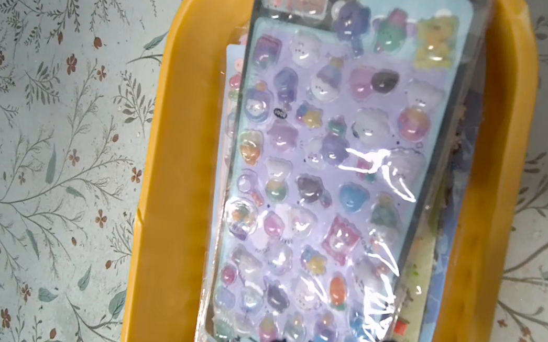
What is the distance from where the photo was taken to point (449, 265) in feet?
0.45

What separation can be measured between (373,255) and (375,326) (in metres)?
0.03

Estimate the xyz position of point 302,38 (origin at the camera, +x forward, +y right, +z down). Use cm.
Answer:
(14.2, 1.2, -5.0)

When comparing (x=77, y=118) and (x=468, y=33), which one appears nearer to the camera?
(x=468, y=33)

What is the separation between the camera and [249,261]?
0.574 feet

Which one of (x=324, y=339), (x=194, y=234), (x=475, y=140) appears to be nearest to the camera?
(x=475, y=140)

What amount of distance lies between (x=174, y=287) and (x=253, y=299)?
0.179 feet

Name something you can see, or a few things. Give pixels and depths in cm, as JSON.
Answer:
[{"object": "purple sheet", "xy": [327, 157], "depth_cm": 14.1}]

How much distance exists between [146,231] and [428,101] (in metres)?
0.15

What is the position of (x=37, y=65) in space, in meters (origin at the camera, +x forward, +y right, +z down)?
(0.384, -0.221, -0.096)

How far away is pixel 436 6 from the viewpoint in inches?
4.25

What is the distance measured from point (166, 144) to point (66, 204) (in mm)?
211

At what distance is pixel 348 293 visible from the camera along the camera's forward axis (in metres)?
0.14

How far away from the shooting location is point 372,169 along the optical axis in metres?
0.13

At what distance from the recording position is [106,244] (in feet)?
1.05

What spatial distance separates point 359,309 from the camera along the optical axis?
0.14 m

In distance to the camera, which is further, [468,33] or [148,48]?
[148,48]

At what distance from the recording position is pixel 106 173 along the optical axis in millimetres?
322
